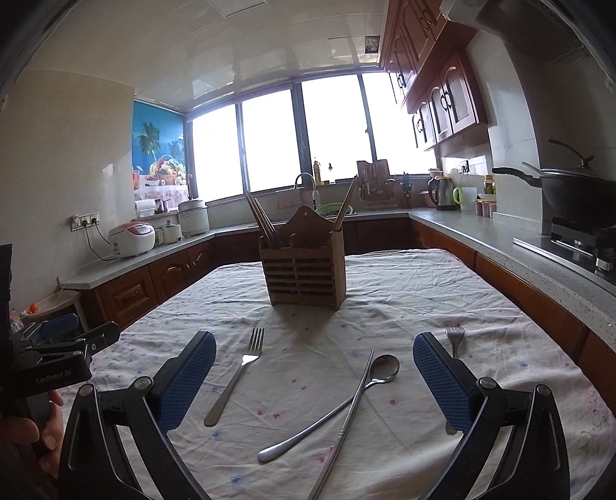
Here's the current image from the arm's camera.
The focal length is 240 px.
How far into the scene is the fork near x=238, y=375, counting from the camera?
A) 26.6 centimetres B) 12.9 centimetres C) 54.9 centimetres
A
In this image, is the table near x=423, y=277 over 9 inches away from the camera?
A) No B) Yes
B
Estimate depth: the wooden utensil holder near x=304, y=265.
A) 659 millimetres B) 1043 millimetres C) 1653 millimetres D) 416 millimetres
D
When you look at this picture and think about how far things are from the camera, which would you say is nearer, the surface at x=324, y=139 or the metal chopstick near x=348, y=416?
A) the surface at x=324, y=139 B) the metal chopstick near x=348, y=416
B
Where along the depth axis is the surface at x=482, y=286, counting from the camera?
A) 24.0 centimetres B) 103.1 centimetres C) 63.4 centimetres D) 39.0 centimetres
D
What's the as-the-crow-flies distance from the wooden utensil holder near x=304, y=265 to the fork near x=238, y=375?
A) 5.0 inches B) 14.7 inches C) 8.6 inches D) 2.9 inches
C
